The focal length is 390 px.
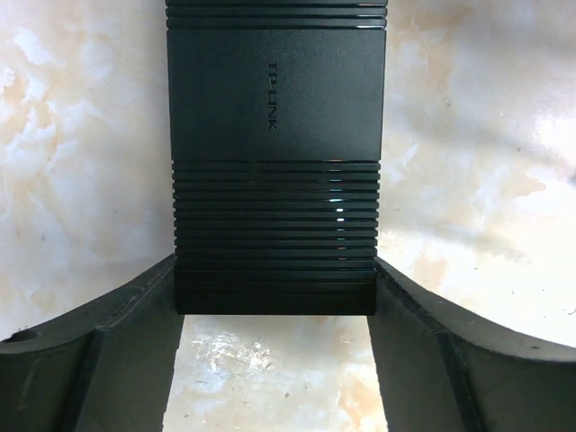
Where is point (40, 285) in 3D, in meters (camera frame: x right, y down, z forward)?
(-0.095, 0.027, 0.145)

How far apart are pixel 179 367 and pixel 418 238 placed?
11.3cm

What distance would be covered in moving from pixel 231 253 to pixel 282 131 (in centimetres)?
4.2

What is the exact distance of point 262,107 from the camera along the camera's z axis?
0.395ft

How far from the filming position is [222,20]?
0.12 m

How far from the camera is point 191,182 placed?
0.402 ft

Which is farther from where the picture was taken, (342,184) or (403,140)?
(403,140)

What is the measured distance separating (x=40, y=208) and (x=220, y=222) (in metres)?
0.07

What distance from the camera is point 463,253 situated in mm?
169

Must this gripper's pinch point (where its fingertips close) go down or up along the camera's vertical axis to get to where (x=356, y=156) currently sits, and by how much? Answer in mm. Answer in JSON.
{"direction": "up", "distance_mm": 39}

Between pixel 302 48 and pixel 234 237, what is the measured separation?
0.206ft

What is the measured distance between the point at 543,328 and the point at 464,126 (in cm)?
10.2

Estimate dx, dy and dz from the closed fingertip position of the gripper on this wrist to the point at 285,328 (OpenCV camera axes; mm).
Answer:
(5, 28, 14)

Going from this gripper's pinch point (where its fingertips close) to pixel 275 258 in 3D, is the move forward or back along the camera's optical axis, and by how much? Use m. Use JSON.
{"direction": "back", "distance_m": 0.021}

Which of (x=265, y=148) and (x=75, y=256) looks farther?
(x=75, y=256)

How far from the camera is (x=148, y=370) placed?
0.335 ft

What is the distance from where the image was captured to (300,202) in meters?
0.13

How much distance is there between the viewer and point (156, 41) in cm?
13.6

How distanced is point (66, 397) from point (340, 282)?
0.291 feet

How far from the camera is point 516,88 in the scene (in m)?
0.16

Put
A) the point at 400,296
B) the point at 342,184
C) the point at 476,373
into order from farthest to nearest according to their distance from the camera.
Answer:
the point at 342,184
the point at 400,296
the point at 476,373

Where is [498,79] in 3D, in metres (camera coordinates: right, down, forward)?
(0.084, -0.055, 0.157)

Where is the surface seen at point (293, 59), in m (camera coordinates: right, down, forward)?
(0.002, -0.048, 0.119)

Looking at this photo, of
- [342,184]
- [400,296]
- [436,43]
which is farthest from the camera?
[436,43]

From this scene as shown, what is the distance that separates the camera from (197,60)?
116 mm

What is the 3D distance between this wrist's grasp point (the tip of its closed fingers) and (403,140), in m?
0.07
